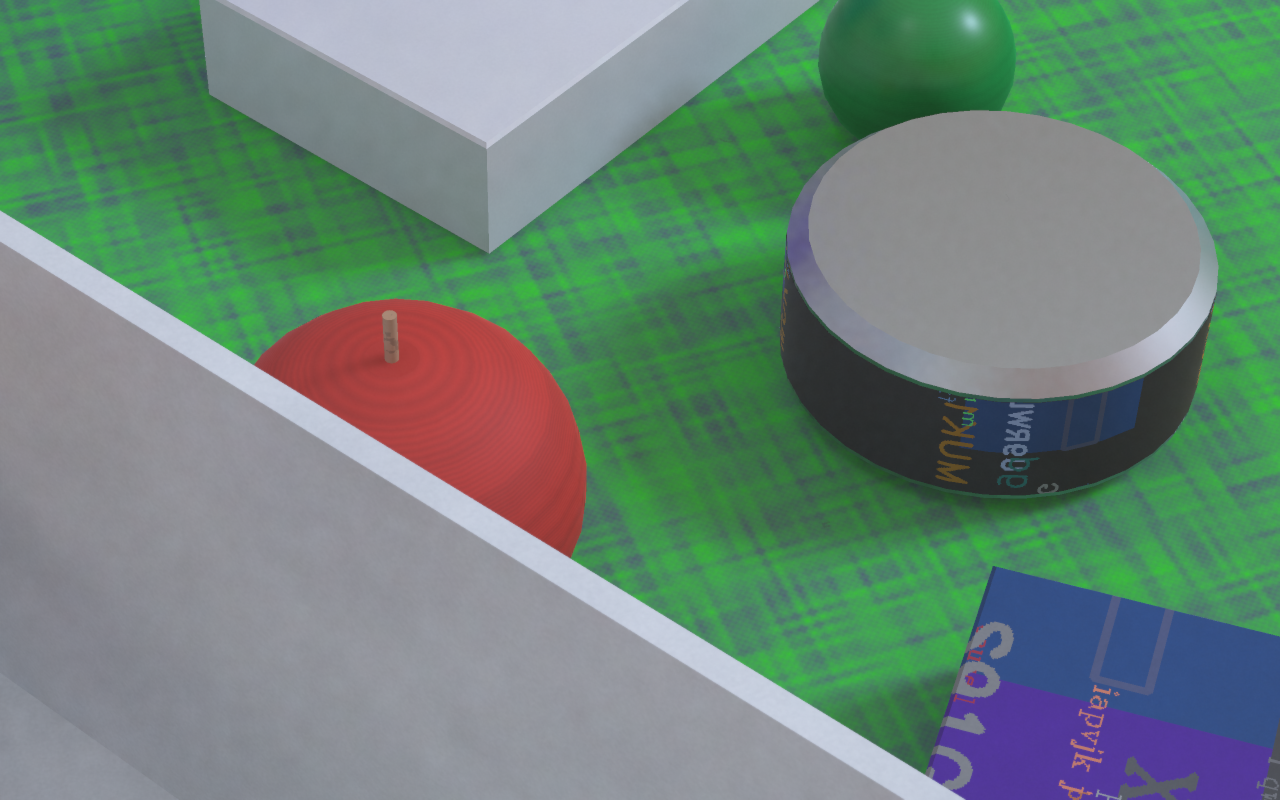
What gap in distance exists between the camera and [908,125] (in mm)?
600

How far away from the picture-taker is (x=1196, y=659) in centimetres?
50.8

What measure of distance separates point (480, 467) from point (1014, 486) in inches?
4.66

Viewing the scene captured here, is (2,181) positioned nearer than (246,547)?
No

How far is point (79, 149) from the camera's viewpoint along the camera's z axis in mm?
645

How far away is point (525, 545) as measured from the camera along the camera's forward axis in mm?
399

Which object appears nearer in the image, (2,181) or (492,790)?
(492,790)

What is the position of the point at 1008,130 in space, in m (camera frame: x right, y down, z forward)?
(0.075, -0.055, 0.600)

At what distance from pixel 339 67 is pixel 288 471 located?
0.212 m

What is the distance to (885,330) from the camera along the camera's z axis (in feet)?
1.824

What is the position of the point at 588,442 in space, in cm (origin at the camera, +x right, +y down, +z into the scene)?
(-1.0, 0.8, 58.3)

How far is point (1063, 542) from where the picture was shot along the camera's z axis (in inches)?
22.27

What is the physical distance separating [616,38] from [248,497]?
0.717 ft

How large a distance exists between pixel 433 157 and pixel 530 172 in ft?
0.068

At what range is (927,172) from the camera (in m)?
0.590

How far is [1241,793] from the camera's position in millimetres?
487

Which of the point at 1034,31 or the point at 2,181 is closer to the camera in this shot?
the point at 2,181
